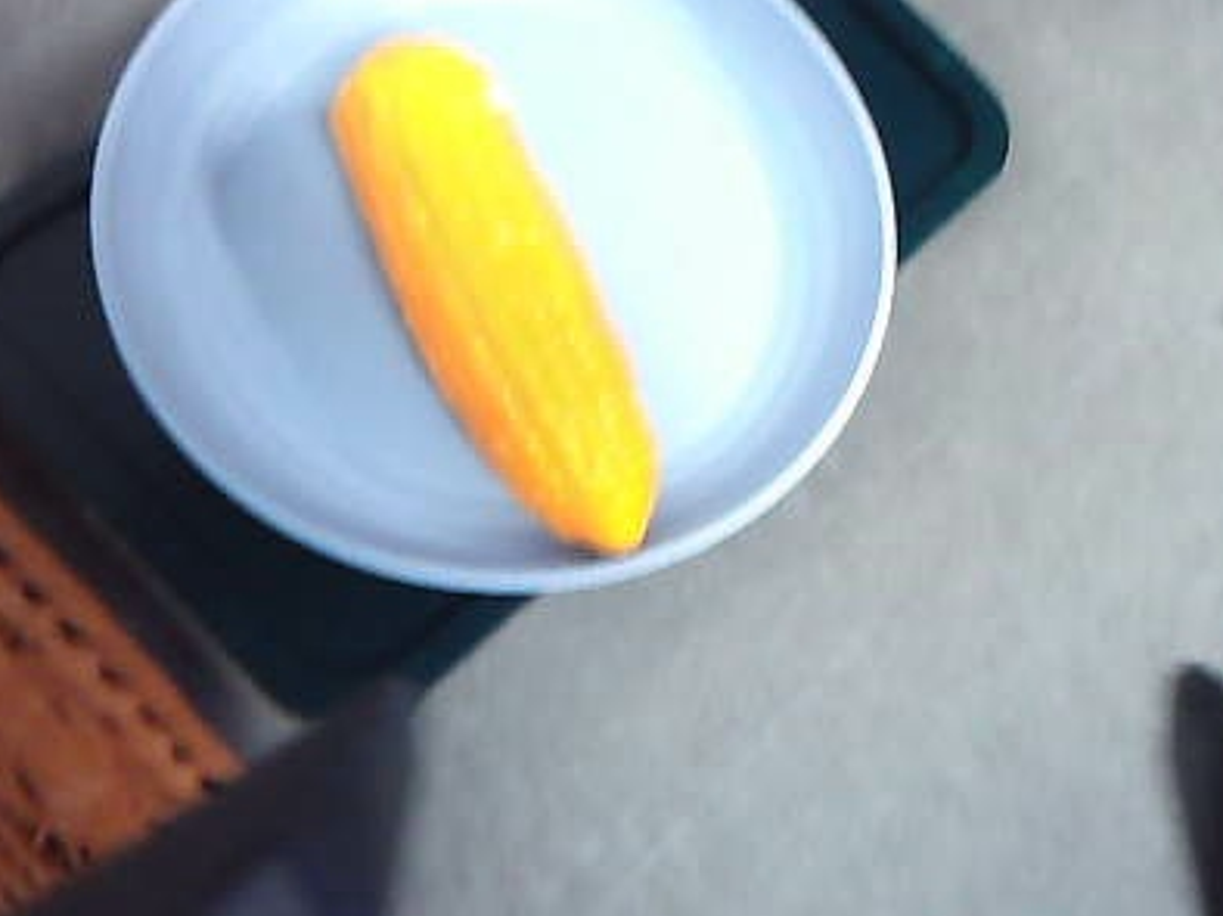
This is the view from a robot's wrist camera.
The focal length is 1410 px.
Which is more close to camera, the corn at (498, 296) or the plate at (746, 125)? Answer: The corn
Does the width of the corn at (498, 296) exceed 1.4 in? Return a boolean. Answer: True
How long would the corn at (498, 296) be if I held it up to a ruler? Answer: 5.8 in
